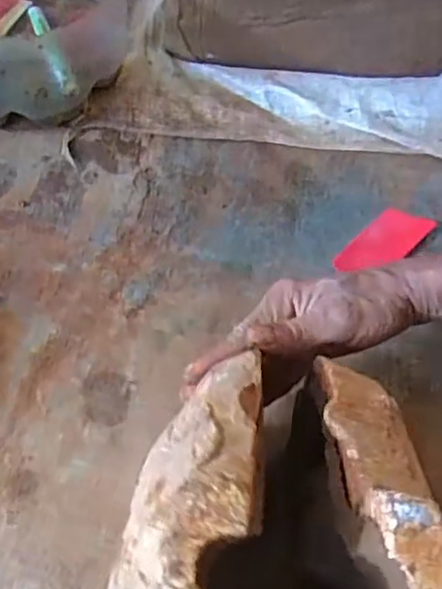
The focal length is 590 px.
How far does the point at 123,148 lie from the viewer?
620 millimetres

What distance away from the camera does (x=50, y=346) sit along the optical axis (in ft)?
1.68

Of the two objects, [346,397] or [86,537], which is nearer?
[346,397]

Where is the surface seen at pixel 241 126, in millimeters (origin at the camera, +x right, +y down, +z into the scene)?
(21, -183, 629)

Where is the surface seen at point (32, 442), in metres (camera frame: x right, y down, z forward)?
(-0.153, 0.120, 0.476)

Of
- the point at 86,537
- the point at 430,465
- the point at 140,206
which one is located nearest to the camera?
the point at 86,537

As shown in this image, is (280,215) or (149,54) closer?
(280,215)

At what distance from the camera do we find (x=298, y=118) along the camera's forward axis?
2.106 ft

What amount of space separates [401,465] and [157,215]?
38.0cm

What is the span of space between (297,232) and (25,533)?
35.7 centimetres

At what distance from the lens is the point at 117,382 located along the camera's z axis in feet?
1.64

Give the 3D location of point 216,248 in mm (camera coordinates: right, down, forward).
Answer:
(-5, -45, 571)

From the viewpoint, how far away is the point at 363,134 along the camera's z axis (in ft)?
2.08

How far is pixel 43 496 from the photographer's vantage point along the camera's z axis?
17.98 inches

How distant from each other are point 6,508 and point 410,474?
0.32 metres

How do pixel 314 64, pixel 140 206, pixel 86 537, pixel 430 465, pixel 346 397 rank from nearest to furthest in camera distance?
pixel 346 397
pixel 86 537
pixel 430 465
pixel 140 206
pixel 314 64

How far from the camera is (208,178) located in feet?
1.99

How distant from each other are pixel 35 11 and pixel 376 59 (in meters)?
0.40

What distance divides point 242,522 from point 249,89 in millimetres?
551

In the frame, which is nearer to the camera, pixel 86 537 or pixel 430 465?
pixel 86 537

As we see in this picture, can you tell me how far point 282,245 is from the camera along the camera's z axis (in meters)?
0.58

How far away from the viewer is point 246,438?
262mm

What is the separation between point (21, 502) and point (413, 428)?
321 mm
